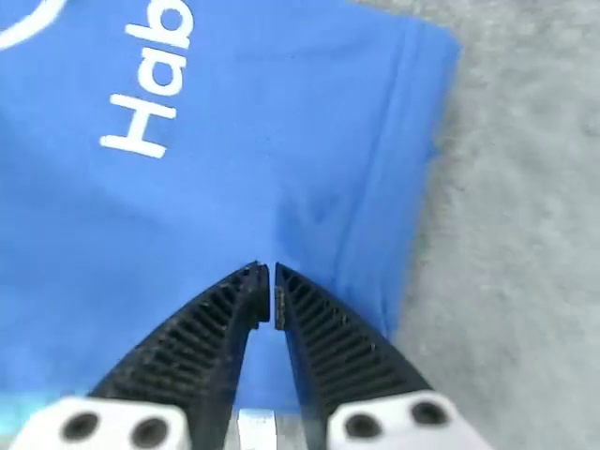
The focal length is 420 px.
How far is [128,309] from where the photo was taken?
0.505ft

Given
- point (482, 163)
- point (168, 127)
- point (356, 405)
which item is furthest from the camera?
point (482, 163)

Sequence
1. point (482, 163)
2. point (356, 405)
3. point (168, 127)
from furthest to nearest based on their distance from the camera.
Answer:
point (482, 163), point (168, 127), point (356, 405)

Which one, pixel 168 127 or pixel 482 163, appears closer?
pixel 168 127

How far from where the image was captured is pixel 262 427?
0.176 m

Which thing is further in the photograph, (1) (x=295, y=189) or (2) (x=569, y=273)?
(2) (x=569, y=273)

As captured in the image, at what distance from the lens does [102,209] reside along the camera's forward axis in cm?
15.0

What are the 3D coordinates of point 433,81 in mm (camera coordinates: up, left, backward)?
(52, -52, -159)

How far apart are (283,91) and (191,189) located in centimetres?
4.8

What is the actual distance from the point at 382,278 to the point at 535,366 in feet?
0.330

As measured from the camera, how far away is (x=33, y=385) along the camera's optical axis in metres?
0.153

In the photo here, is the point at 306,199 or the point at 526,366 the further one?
the point at 526,366

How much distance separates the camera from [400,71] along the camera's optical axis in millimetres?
157

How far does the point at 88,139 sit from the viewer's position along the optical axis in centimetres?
14.7

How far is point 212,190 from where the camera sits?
15.3 cm

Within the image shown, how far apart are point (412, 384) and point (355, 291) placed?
79mm

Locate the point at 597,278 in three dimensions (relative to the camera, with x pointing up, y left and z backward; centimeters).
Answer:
(-2.8, -14.3, -20.1)

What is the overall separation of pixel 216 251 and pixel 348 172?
0.187 ft

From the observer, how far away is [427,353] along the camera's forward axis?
0.195m

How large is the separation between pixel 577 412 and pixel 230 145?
21.3cm

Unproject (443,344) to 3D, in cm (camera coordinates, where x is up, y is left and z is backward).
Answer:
(-5.7, -6.8, -19.6)

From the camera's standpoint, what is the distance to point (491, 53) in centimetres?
18.0

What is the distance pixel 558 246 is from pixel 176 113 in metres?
0.176
